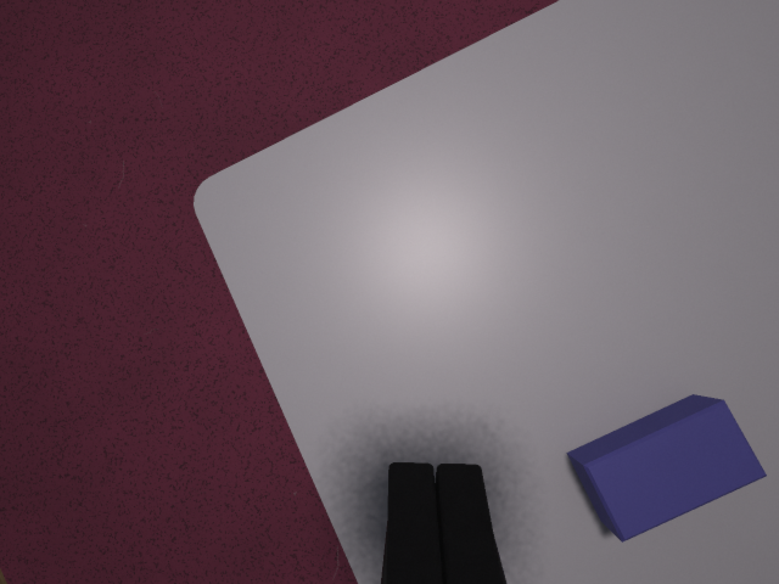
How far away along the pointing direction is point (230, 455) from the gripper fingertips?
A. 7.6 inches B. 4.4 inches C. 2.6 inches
C
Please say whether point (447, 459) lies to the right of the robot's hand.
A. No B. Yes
B
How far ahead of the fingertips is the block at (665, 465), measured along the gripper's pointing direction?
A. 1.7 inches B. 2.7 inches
A
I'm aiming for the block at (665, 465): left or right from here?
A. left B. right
B
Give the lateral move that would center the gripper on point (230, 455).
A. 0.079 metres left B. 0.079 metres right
A
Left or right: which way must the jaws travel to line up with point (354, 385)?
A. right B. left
B
